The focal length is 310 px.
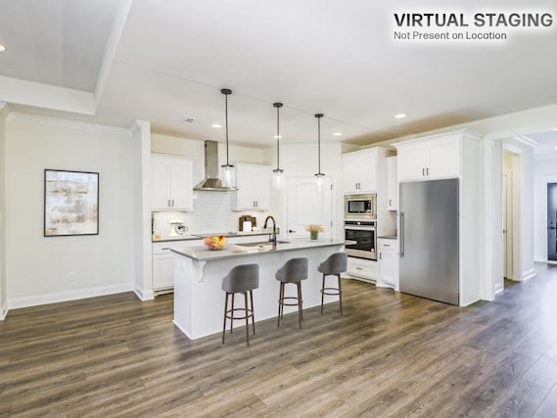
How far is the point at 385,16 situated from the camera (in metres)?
2.19

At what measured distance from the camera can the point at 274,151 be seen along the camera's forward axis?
667 cm

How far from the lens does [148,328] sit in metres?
3.69

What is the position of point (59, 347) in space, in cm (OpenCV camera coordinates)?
(-224, 141, 320)

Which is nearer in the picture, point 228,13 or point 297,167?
point 228,13

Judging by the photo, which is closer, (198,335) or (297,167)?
(198,335)

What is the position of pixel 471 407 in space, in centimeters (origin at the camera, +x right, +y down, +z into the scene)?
(138, 142, 220)

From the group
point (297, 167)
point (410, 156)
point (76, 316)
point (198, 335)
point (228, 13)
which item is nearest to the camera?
point (228, 13)

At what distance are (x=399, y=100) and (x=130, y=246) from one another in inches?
187

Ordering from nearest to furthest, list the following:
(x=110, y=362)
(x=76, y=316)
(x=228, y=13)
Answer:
(x=228, y=13)
(x=110, y=362)
(x=76, y=316)

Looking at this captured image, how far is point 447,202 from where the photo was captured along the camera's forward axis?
4523 millimetres

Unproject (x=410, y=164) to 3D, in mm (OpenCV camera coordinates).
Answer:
(2147, -716, 5015)

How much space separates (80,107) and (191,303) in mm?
3153

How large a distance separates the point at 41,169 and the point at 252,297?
3684mm

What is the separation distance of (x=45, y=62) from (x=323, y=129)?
383 cm

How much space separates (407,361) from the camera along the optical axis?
113 inches

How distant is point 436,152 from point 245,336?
12.4 ft

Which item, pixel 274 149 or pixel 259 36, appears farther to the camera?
pixel 274 149

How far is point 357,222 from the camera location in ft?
19.4

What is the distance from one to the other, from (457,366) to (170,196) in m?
4.72

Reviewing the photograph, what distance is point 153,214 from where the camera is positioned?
555cm

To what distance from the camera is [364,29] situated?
2352mm

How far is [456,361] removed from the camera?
9.35 feet
